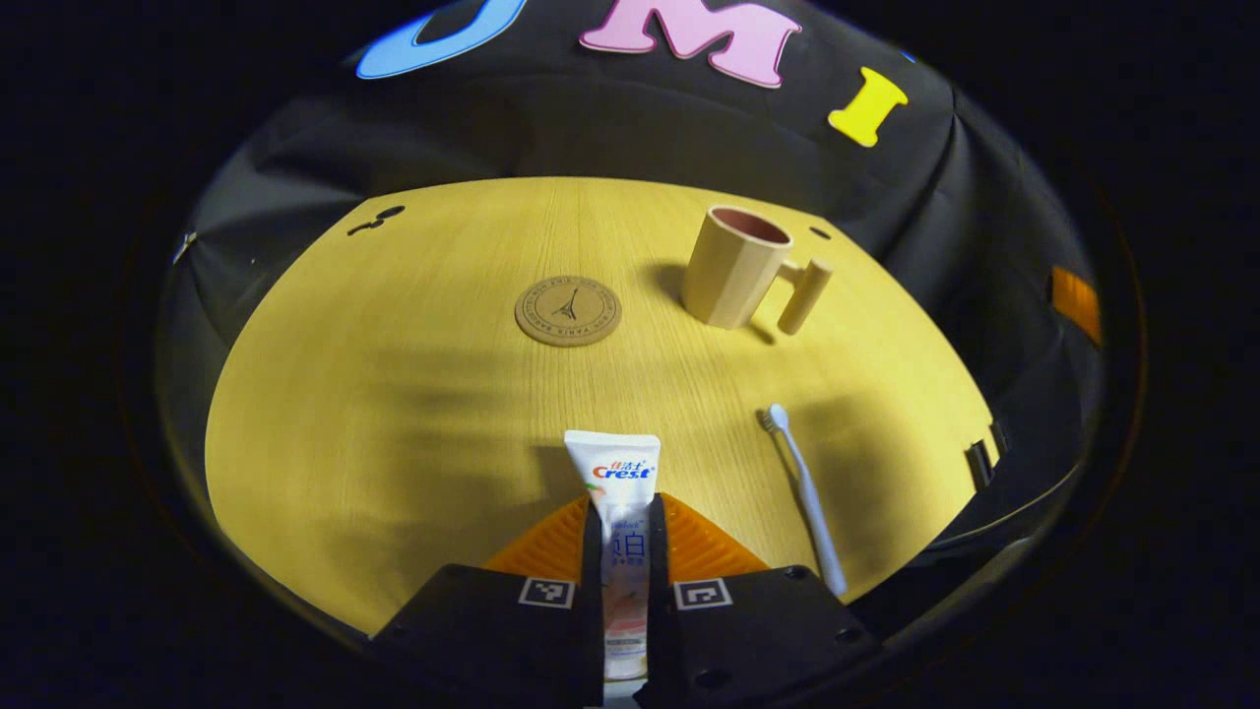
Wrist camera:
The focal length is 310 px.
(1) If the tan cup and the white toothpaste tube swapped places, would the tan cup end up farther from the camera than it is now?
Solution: no
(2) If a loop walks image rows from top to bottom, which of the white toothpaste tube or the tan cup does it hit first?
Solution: the tan cup
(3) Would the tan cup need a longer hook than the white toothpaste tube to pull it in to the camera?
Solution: yes
